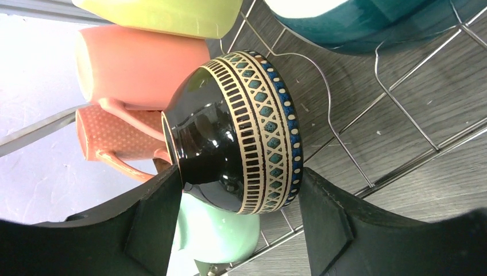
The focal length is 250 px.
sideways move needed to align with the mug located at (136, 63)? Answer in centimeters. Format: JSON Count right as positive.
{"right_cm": -8.4}
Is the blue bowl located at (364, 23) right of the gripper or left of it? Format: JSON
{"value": "right"}
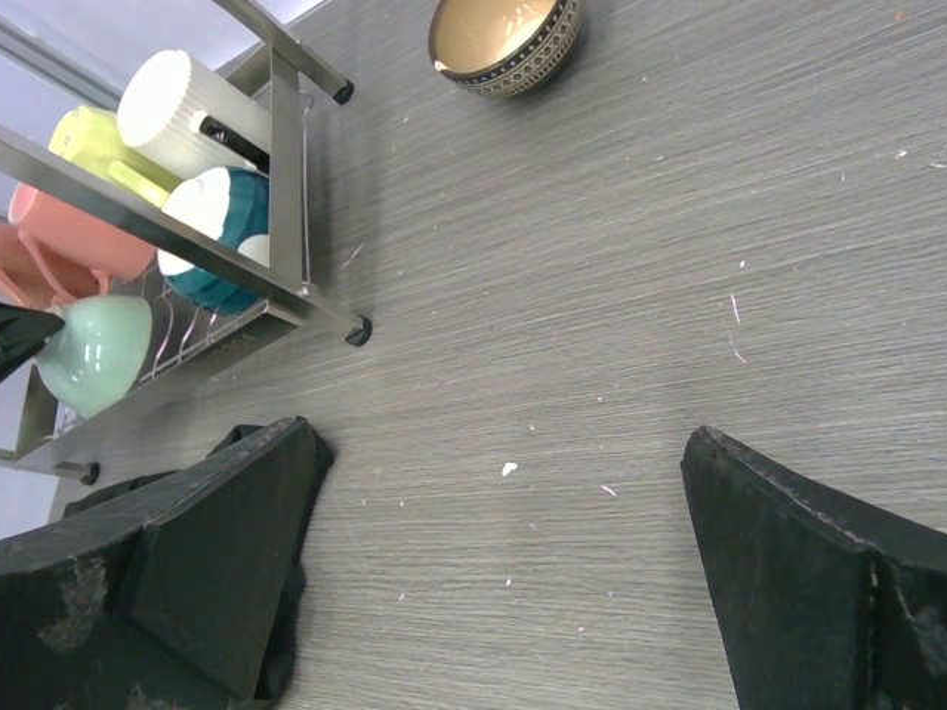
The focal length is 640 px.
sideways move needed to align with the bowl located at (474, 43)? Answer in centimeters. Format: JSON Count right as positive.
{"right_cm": -1.9}
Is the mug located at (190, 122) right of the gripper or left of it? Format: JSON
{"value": "left"}
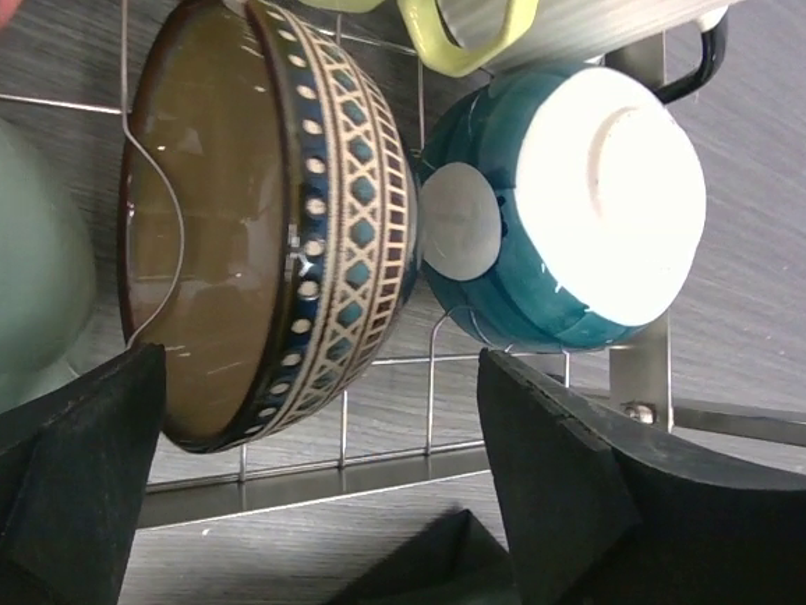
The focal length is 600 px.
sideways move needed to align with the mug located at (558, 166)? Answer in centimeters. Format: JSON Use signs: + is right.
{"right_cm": 7.6}
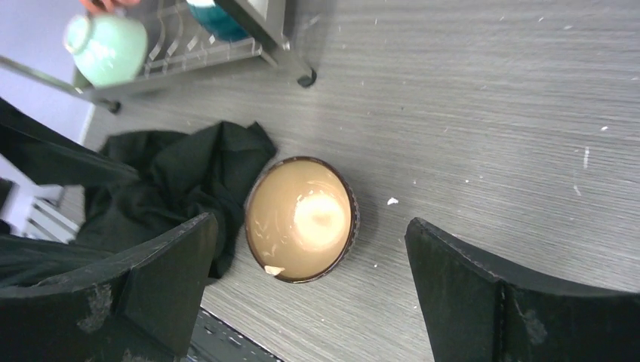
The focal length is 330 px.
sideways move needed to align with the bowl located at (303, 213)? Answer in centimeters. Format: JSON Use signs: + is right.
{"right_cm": -1.0}
